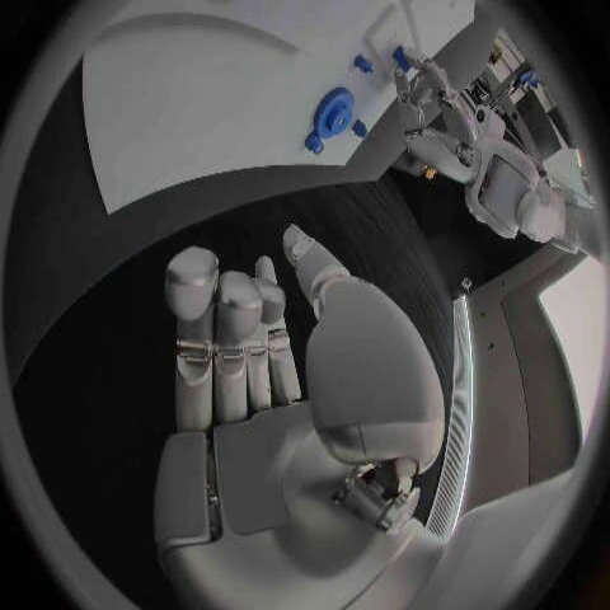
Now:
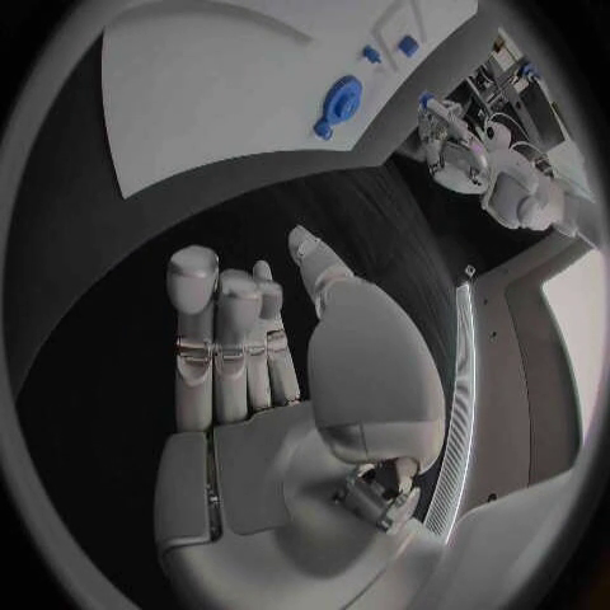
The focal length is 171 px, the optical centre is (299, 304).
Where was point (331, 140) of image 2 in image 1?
[322, 154]
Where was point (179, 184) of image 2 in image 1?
[170, 197]
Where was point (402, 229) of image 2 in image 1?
[398, 243]
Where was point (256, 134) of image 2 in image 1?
[245, 148]
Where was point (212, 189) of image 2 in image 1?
[203, 203]
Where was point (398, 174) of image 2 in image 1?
[395, 188]
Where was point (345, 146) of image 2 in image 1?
[338, 161]
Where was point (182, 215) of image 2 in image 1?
[173, 227]
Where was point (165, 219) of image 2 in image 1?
[156, 231]
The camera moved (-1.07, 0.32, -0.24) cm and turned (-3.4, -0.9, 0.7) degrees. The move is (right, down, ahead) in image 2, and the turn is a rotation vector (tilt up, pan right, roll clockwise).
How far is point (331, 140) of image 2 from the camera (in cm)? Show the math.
Match in image 1: (322, 154)
Lens distortion: too large to triangulate
Depth ≈ 23.8 cm
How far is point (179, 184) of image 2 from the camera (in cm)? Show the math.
Match in image 1: (170, 197)
Lens distortion: too large to triangulate
Depth ≈ 13.2 cm
